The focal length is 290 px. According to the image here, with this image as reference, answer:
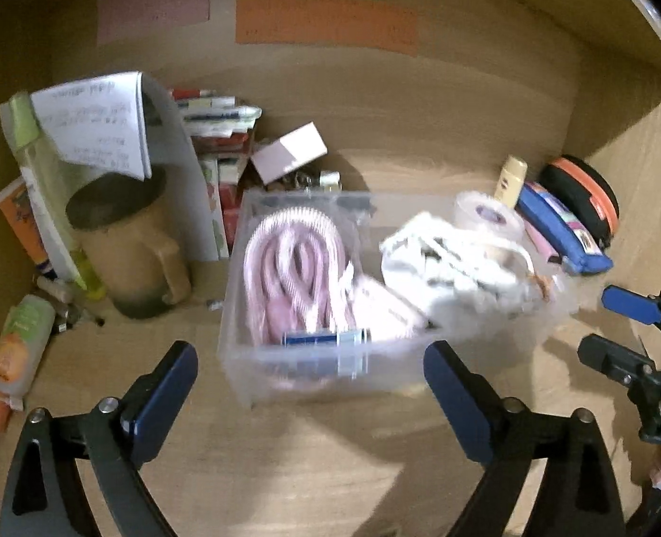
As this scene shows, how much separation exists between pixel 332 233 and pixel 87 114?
0.613 feet

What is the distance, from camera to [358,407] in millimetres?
188

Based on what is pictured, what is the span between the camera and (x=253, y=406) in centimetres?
18.2

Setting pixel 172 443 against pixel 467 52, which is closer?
pixel 172 443

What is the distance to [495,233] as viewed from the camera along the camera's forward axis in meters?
0.190

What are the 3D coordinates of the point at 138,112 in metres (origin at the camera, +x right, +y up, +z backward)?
(-0.107, 0.089, -0.121)

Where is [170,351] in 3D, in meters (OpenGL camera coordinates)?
(-0.057, -0.030, -0.091)

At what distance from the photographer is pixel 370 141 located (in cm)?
34.5

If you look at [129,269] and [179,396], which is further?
[129,269]

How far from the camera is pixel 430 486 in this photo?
143 millimetres

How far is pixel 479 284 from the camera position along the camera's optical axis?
0.474 feet

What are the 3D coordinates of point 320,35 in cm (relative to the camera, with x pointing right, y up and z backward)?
(-0.6, 25.8, -24.9)

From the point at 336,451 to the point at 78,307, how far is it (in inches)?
10.79

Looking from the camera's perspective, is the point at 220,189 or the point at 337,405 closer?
the point at 337,405

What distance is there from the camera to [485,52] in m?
0.268

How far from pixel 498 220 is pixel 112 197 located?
29.6 cm

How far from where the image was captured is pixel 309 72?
27.8 cm

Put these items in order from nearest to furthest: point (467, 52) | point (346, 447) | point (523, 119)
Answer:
1. point (346, 447)
2. point (467, 52)
3. point (523, 119)

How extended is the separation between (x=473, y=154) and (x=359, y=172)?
0.178 meters

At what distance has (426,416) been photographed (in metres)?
0.184

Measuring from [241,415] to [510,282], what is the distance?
0.186 meters

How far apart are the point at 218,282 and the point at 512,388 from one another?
0.286 meters

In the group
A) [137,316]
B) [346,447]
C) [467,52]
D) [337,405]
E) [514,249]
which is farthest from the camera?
[467,52]
